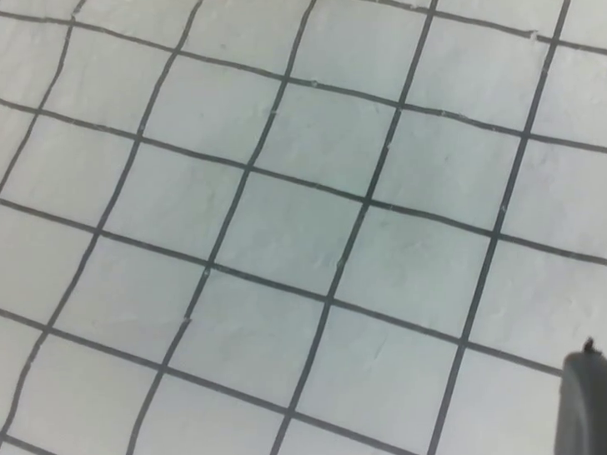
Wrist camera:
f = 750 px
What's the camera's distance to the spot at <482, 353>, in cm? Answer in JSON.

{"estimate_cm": 25.3}

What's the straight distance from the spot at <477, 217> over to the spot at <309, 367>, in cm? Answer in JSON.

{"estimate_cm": 8.1}

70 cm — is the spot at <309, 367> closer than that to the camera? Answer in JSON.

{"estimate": true}

